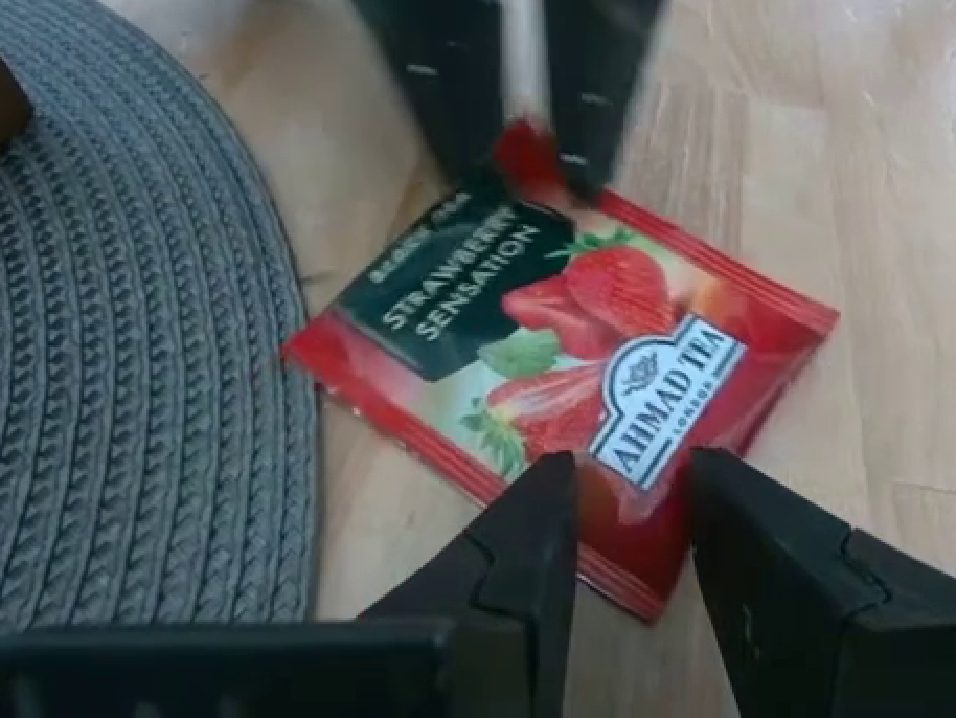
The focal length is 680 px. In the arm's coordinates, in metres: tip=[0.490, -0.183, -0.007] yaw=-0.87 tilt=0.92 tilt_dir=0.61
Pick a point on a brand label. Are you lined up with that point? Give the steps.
Brand label: pixel (666, 375)
Going straight down, the gripper lands at: (613, 489)
Gap right in the image ≈ 0.011 m
Gap up in the image ≈ 0.022 m
Image right, in the arm's axes = (cos(yaw), sin(yaw)) = (cos(-0.87), sin(-0.87)) = (0.645, -0.764)
Image up, in the arm's axes = (-sin(yaw), cos(yaw)) = (0.764, 0.645)
Move = gap right × image right + gap up × image up = 0.011 × (0.645, -0.764) + 0.022 × (0.764, 0.645) = (0.024, 0.006) m
Target = tip + move = (0.490, -0.183) + (0.024, 0.006) = (0.514, -0.177) m
Distance to move = √(0.024² + 0.006²) = 0.025 m
Lined up (within 0.02 m)? 0.025 ≥ 0.02, so no
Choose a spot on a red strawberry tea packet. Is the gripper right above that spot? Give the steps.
Red strawberry tea packet: pixel (549, 329)
Going straight down, the gripper lands at: (613, 489)
Gap right in the image ≈ -0.012 m
Gap up in the image ≈ 0.032 m
Image right, in the arm's axes = (cos(yaw), sin(yaw)) = (cos(-0.87), sin(-0.87)) = (0.645, -0.764)
Image up, in the arm's axes = (-sin(yaw), cos(yaw)) = (0.764, 0.645)
Move = gap right × image right + gap up × image up = -0.012 × (0.645, -0.764) + 0.032 × (0.764, 0.645) = (0.017, 0.030) m
Target = tip + move = (0.490, -0.183) + (0.017, 0.030) = (0.507, -0.153) m
Distance to move = √(0.017² + 0.030²) = 0.034 m
Lined up (within 0.02 m)? 0.034 ≥ 0.02, so no
